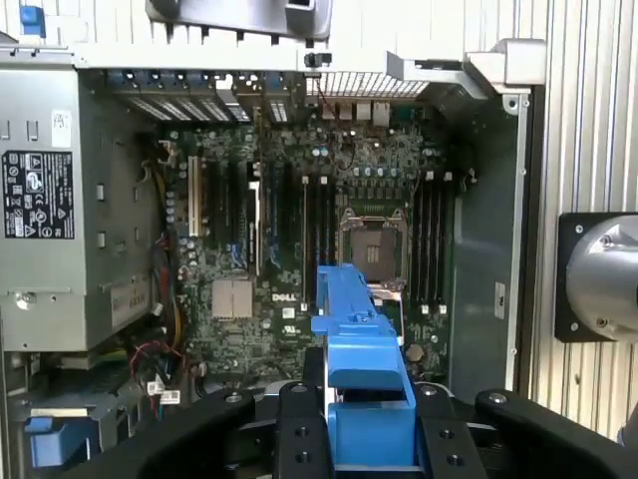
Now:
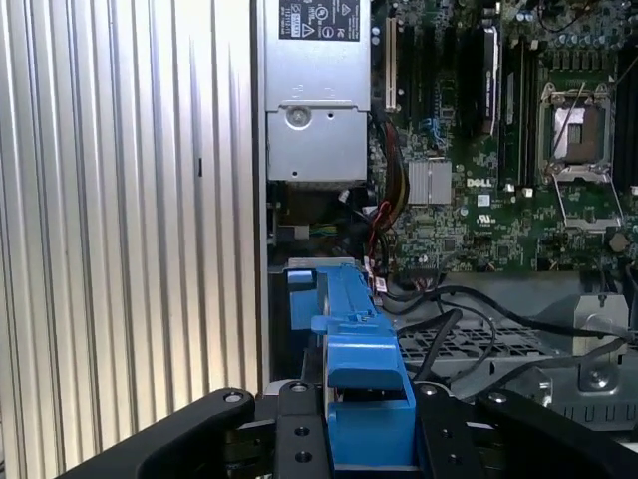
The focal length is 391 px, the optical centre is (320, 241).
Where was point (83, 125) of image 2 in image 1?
out of view
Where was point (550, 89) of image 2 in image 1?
[348, 214]
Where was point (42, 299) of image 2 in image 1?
out of view
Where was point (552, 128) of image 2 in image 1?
[351, 249]
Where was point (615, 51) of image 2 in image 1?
[411, 179]
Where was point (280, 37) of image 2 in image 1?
[6, 236]
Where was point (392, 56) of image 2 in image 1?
[194, 190]
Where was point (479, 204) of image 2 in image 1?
[285, 316]
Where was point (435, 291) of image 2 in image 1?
hidden
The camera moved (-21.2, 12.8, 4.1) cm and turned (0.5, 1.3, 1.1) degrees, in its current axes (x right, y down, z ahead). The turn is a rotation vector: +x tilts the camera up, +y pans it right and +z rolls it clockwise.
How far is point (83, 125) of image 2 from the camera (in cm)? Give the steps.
In image 1: out of view, so can't triangulate
Depth by eye ≈ 39.7 cm
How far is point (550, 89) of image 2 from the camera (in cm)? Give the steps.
In image 1: (348, 214)
Lens distortion: small
Corrected for the turn = (348, 214) rotated by (-0.5, -1.3, -1.1) degrees = (339, 217)
Shift in x = 339 − 550 = -211 px
Pixels from centre = 339 − 320 = 19 px
Depth = (focal length × move right − pixels from centre × move ahead) ÷ shift = (391 × (-21.2) − 19 × 4.1) ÷ (-211) = (-8289.2 − 77.9) ÷ (-211) = -8367.1 ÷ (-211) = 39.7 cm
